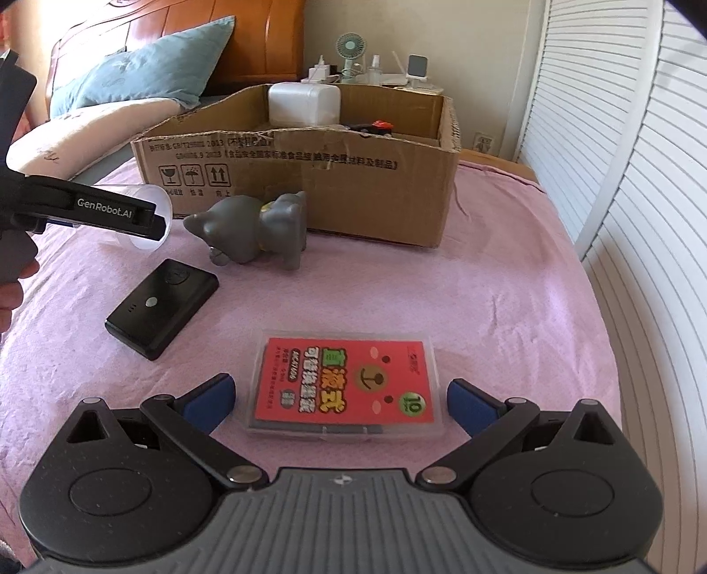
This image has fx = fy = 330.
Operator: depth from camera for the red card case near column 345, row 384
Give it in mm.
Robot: The red card case near column 345, row 384 sits about 143mm away.
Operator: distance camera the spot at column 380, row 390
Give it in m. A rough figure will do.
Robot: About 0.14m.
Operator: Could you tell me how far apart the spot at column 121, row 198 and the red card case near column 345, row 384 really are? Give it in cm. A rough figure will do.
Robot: Roughly 15cm.
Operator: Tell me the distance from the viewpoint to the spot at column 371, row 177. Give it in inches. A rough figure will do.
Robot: 8in, roughly.
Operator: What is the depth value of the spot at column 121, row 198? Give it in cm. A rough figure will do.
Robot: Estimated at 14cm.
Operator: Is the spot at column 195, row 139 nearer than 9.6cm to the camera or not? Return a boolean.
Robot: false
